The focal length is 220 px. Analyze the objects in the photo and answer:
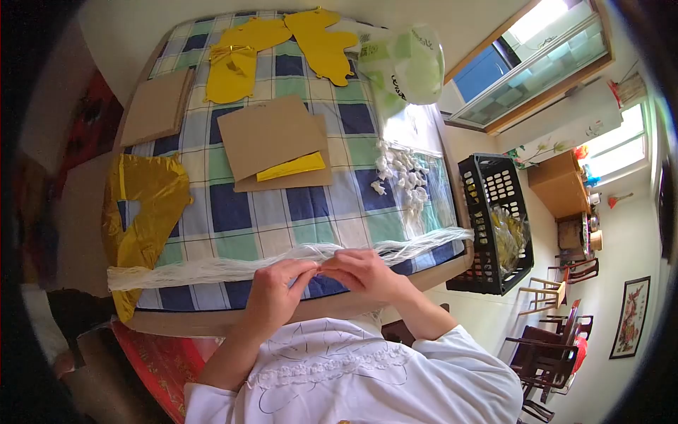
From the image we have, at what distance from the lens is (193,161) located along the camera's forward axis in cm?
33.8

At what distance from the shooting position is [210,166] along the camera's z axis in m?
0.35

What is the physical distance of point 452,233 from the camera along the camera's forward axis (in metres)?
0.50

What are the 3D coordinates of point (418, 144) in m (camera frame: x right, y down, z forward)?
(0.192, -0.171, 0.527)

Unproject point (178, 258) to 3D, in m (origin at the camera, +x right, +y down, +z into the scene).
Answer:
(-0.298, 0.087, 0.299)

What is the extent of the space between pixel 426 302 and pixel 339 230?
210 millimetres

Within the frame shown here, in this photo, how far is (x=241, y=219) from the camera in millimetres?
360

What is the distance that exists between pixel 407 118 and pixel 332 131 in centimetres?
23.1

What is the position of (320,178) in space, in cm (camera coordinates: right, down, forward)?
(-4.7, -6.2, 42.1)

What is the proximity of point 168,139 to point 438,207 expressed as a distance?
0.65m

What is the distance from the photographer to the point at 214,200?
346mm

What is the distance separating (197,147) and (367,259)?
37.9 cm

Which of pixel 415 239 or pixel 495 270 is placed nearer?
pixel 415 239

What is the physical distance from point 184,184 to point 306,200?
239 millimetres

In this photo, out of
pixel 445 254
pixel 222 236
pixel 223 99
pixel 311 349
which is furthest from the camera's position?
pixel 445 254

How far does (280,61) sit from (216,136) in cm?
26.3

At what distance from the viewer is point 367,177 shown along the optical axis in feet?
1.50

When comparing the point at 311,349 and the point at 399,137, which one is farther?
the point at 399,137

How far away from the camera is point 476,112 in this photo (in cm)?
166.2

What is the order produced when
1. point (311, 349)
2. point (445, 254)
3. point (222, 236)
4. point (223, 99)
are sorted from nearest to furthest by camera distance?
point (311, 349) → point (222, 236) → point (223, 99) → point (445, 254)

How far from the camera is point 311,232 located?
0.40 m

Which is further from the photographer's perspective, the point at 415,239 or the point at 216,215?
the point at 415,239

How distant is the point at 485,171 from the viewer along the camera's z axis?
765mm
